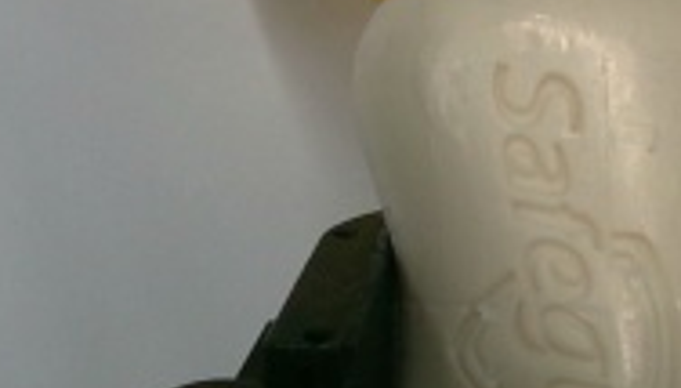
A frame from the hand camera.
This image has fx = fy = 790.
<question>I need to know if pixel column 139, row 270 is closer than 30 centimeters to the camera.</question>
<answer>Yes</answer>
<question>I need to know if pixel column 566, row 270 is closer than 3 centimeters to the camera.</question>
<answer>No</answer>
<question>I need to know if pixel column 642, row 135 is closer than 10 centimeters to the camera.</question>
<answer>Yes</answer>
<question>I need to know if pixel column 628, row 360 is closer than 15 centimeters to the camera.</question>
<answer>Yes</answer>
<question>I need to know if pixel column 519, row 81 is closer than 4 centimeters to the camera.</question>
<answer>No</answer>
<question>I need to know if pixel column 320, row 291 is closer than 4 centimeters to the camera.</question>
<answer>No</answer>
